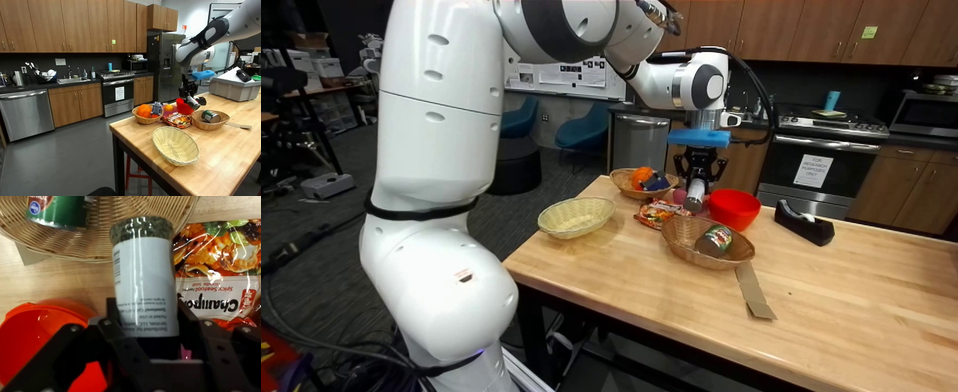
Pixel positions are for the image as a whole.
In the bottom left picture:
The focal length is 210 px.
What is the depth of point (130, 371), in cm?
7.9
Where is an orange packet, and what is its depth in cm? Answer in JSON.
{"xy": [224, 254], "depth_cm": 23.1}
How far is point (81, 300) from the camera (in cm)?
29.6
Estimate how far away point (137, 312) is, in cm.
13.1
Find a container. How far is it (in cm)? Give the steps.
Location: (144, 280)
Opposite edges: (114, 290), (175, 286)
Size in the image = √((175 - 114)² + (290 - 286)²) = 61 px
Physical size ≈ 4.0 cm
Depth = focal length × physical size / size in the image = 210 × 4.0 / 61 = 13.8 cm
